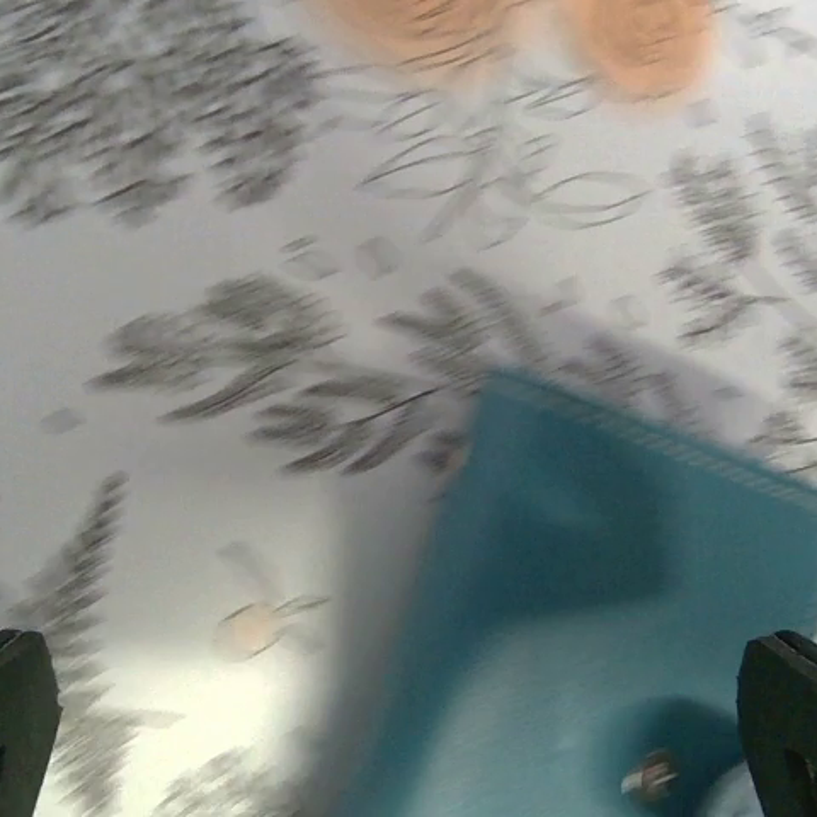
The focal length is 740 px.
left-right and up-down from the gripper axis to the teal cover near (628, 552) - right 3.6 cm and up 0.3 cm
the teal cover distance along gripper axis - 2.2 cm
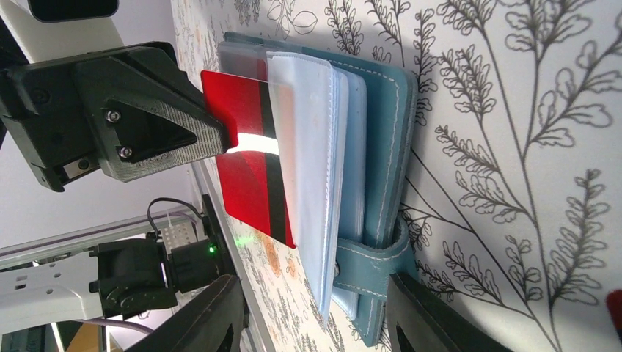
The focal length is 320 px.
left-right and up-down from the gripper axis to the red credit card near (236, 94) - left 3.8 cm and up 4.5 cm
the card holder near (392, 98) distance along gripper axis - 0.9 cm
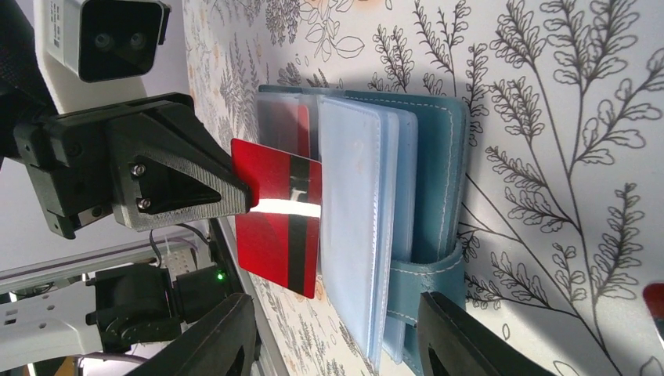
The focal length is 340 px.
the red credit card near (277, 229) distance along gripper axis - 7.8 cm
